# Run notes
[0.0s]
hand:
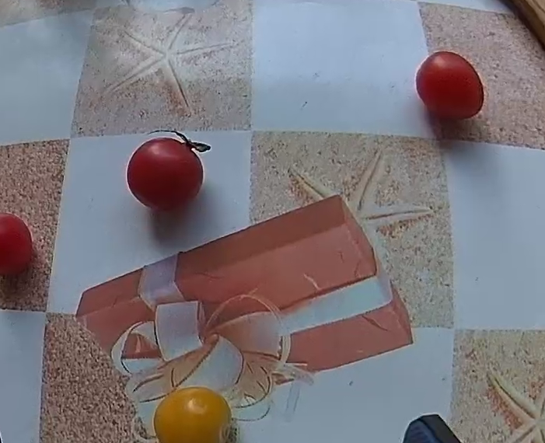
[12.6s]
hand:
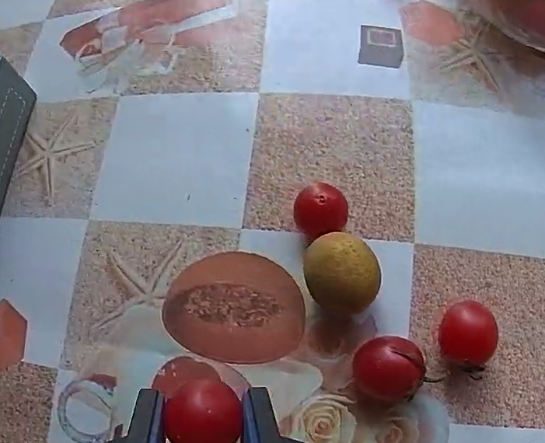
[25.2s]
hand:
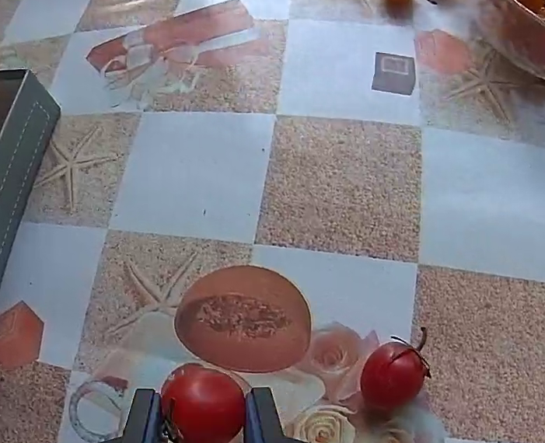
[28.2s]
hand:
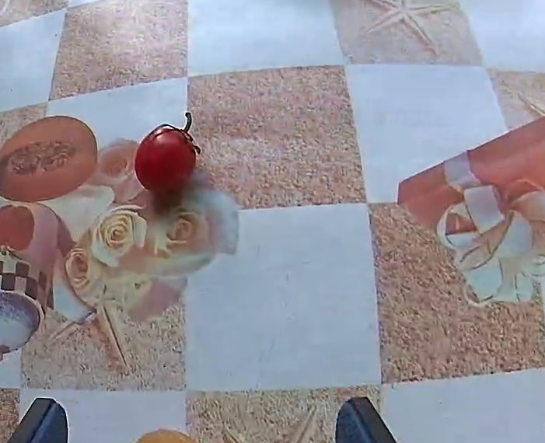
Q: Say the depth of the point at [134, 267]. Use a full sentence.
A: Along the camera's viewing axis, the point at [134, 267] is 6.6 in out.
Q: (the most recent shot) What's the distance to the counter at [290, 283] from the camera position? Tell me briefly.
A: The depth of the counter at [290, 283] is 6.4 in.
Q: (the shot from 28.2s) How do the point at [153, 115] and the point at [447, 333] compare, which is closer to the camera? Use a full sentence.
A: The point at [153, 115] and the point at [447, 333] differ in depth, and the closer of them is the point at [447, 333].
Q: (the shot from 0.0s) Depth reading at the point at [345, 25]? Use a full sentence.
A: The camera is separated from the point at [345, 25] by 6.8 in.
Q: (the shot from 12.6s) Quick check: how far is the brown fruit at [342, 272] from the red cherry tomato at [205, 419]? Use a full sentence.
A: The direct distance between the brown fruit at [342, 272] and the red cherry tomato at [205, 419] works out to 2.6 in.
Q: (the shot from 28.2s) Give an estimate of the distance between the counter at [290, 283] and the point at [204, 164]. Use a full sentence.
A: The direct distance between the counter at [290, 283] and the point at [204, 164] works out to 2.2 in.
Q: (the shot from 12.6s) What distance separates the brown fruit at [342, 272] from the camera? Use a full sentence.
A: From the lens, the brown fruit at [342, 272] is about 5.9 in away.
